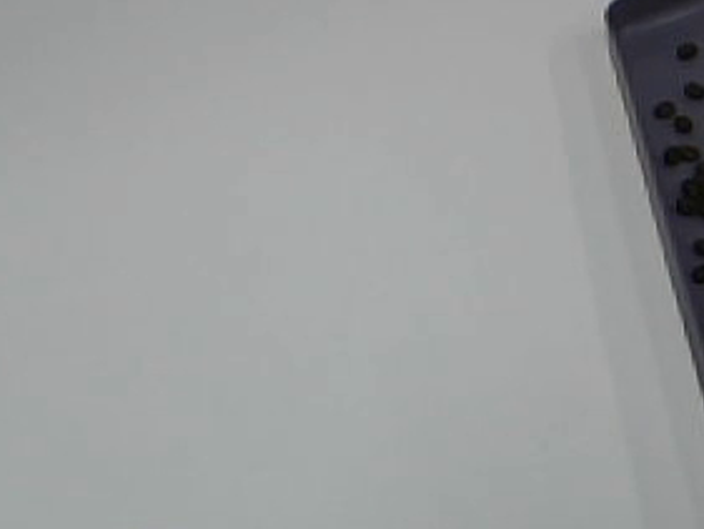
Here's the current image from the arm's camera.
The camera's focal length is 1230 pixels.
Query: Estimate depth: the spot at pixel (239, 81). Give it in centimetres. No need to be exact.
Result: Roughly 61 centimetres.
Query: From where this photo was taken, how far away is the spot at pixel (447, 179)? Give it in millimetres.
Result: Roughly 537 millimetres.
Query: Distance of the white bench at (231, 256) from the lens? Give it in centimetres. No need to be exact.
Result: Roughly 53 centimetres.
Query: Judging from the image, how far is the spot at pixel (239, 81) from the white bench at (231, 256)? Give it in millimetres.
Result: Roughly 115 millimetres.
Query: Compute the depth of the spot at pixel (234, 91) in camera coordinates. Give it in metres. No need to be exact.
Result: Roughly 0.60 metres.
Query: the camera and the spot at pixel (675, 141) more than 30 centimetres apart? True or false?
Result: True.
